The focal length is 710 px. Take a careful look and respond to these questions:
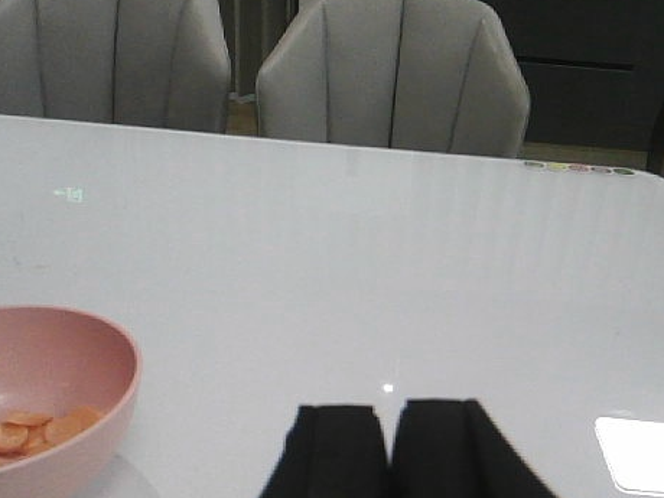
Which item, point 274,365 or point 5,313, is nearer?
point 5,313

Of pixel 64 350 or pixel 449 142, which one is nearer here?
pixel 64 350

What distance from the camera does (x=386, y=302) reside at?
1.772ft

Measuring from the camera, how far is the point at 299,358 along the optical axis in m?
0.47

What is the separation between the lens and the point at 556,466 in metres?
0.38

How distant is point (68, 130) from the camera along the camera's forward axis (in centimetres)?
88.0

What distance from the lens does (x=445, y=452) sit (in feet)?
0.31

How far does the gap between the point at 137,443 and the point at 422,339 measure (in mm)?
203

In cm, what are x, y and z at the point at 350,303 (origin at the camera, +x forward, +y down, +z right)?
(53.5, 4.1, 1.4)

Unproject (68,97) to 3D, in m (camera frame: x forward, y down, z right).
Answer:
(1.363, -0.280, -0.487)

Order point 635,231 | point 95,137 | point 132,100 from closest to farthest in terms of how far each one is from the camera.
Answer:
point 635,231, point 95,137, point 132,100

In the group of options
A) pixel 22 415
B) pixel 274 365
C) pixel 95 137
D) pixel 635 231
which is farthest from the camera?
pixel 95 137

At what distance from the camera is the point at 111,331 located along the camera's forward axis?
37.6cm

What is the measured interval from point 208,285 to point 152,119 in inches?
34.90

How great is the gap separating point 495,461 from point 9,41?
54.86 inches

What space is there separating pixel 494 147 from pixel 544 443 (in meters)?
0.86

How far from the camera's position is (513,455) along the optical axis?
9.4cm

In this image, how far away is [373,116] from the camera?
4.274 ft

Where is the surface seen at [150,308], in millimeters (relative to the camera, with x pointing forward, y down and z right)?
(512, 42, -128)

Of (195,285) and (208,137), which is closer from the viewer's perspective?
(195,285)

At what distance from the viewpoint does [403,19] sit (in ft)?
4.24

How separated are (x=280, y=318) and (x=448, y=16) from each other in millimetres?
917

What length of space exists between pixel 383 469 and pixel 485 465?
0.044ft
